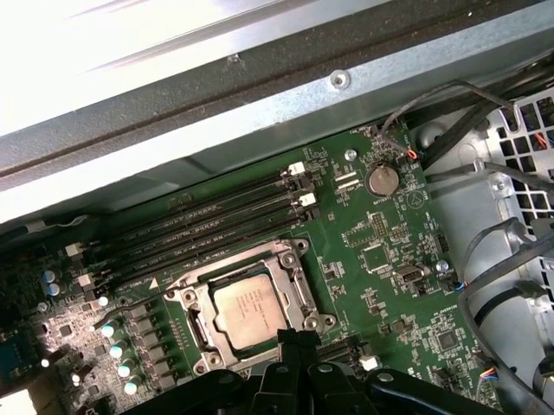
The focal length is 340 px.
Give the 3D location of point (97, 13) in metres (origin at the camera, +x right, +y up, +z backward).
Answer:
(-0.126, 0.140, -0.238)

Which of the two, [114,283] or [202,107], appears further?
[114,283]

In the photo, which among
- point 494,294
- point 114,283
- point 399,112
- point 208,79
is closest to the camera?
point 208,79

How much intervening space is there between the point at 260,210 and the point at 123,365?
0.135 meters

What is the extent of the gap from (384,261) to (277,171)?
0.096m

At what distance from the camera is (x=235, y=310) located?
0.737 feet

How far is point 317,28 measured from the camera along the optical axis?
80 millimetres

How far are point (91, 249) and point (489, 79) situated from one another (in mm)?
297

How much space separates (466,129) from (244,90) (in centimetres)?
21.6

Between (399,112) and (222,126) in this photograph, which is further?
(399,112)

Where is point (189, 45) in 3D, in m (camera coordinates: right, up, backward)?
(-0.061, 0.116, -0.237)

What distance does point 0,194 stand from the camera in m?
0.081

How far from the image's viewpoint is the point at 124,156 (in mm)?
81

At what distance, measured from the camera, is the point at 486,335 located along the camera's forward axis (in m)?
0.256

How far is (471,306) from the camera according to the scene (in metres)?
0.251

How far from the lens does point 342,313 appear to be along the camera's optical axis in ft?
0.774

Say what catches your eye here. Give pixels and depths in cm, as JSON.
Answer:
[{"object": "cpu cover", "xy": [201, 328], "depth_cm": 22.7}]

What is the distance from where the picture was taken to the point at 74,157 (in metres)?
0.081
